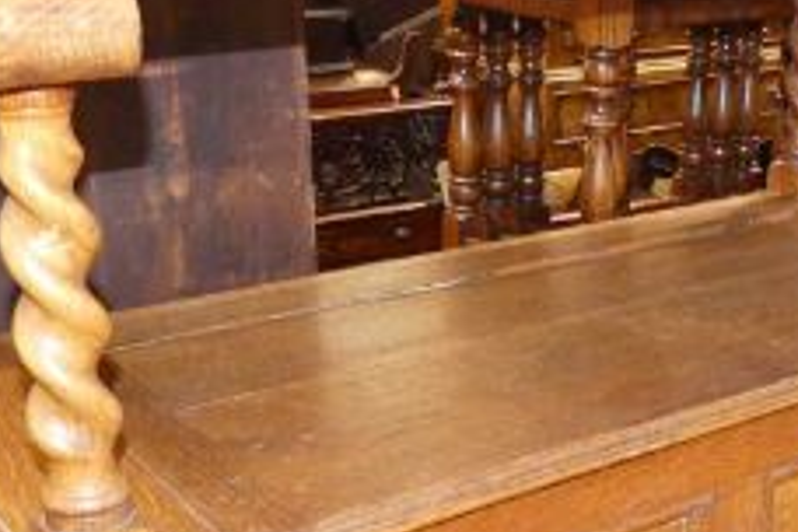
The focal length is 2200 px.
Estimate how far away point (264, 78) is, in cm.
177.8
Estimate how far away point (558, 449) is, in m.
1.456
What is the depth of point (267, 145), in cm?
179.6
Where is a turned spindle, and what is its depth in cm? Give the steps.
Pixel: (57, 306)
Edge pixels: (29, 92), (85, 523)
Apparent size = sqrt((85 - 29)^2 + (523 - 92)^2) = 435 px
True size ≈ 24.8 cm
Distance = focal length * true size / apparent size = 2200 * 24.8 / 435 = 125.4 cm
